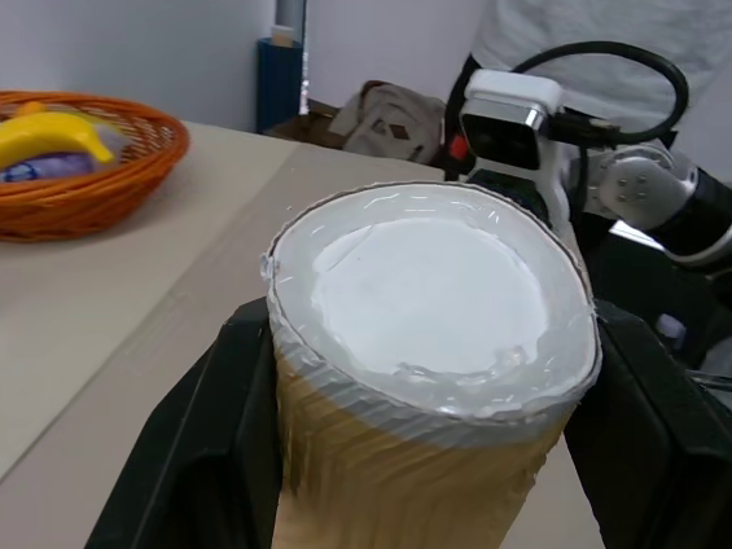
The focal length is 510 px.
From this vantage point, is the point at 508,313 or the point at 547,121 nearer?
the point at 508,313

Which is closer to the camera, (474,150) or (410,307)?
(410,307)

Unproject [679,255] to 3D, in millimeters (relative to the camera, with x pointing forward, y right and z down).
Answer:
(372, 232, -14)

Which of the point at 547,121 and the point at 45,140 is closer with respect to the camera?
the point at 547,121

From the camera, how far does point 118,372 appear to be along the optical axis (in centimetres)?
36.0

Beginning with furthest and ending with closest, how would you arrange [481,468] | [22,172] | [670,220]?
[22,172], [670,220], [481,468]

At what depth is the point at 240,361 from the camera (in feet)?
0.230

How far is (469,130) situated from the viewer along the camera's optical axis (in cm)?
27.0

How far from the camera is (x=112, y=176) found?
1.470ft

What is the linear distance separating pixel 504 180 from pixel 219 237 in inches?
12.67

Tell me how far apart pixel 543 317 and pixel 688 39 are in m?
0.969

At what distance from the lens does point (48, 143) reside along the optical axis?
0.473 m

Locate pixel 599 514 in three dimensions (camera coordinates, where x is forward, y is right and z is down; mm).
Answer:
(73, 34, 35)

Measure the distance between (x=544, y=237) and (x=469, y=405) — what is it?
1.51 inches

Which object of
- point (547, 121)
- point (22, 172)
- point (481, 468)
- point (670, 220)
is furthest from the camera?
point (22, 172)

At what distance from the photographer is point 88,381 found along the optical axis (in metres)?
0.349

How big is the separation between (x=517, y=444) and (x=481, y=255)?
3.1 centimetres

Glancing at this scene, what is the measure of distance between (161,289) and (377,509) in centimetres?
40.3

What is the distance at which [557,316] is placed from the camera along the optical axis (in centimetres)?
7.5

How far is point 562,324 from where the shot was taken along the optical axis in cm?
7.4

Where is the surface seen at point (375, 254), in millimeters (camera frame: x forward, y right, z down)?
(82, 2, -3)

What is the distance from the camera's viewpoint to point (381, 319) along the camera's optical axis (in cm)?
7.3

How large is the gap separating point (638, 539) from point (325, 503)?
43mm
